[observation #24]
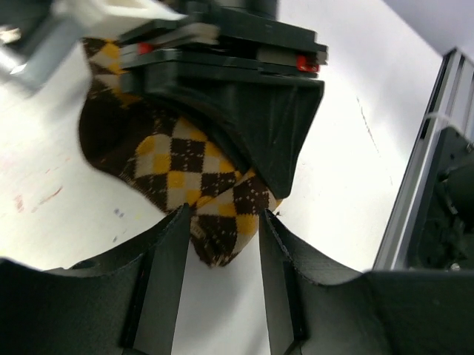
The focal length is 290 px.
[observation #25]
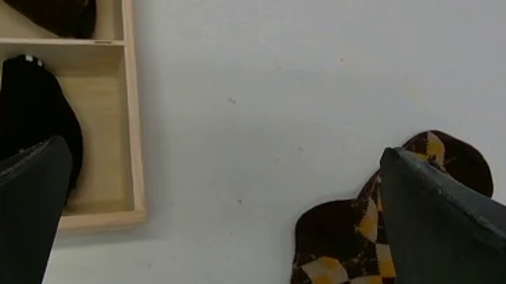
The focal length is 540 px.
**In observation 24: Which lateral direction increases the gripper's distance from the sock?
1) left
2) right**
2)

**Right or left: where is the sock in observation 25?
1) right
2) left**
2)

